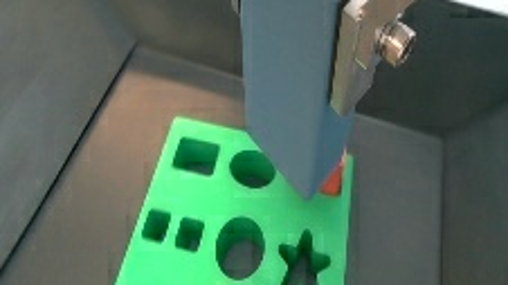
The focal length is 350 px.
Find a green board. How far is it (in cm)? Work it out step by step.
Location: (214, 214)
Endpoints: (126, 254), (345, 270)
Apparent size = √((345 - 126)² + (270 - 254)²) = 220 px
Actual size ≈ 23.2 cm
Distance = focal length · actual size / apparent size = 350 · 23.2 / 220 = 36.9 cm
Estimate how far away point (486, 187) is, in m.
0.409
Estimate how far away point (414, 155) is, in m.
0.480
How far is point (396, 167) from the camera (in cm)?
47.3
